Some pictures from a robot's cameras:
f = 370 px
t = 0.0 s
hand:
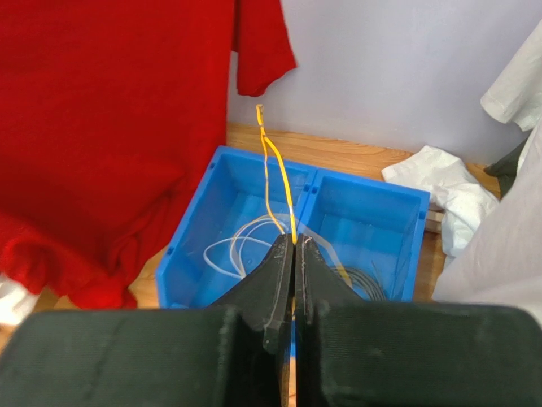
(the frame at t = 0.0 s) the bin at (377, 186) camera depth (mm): 475
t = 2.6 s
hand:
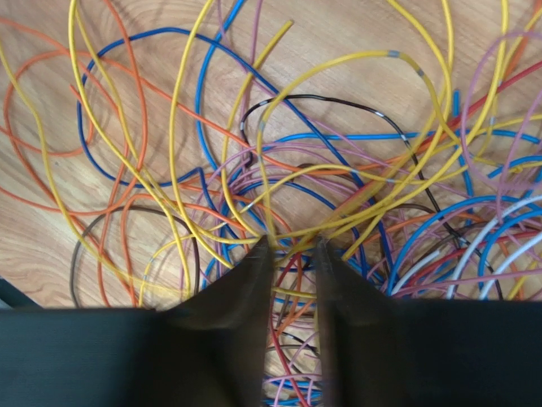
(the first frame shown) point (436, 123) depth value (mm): 550
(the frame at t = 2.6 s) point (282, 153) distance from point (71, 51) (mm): 107
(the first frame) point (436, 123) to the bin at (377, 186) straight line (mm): 173
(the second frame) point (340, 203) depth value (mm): 154
